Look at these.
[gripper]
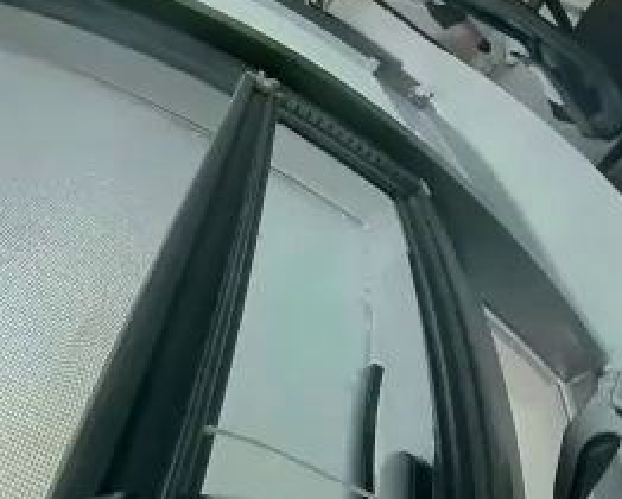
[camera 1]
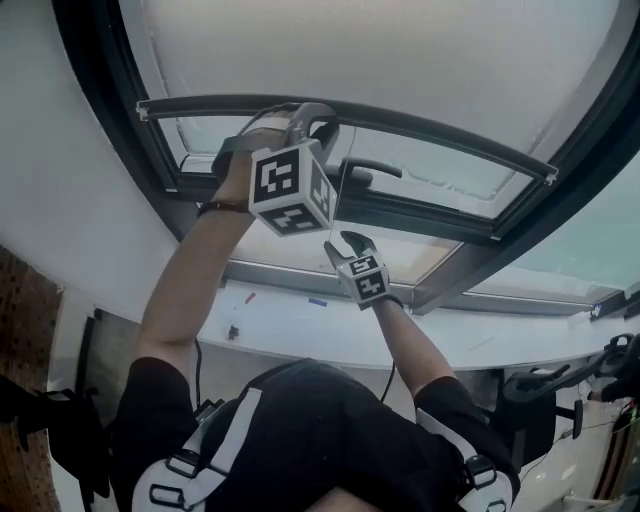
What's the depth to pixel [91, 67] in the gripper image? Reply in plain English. Relative to the camera, pixel [91, 67] in the gripper image sits at a depth of 35.5 cm.
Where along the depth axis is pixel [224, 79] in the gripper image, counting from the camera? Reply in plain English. The z-distance from the camera to pixel [224, 79] in the gripper image is 39.4 cm.
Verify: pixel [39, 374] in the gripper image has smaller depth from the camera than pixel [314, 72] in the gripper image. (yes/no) yes
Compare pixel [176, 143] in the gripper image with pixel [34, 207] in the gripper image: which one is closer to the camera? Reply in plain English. Pixel [176, 143] in the gripper image and pixel [34, 207] in the gripper image differ in depth, and the closer of them is pixel [34, 207] in the gripper image.
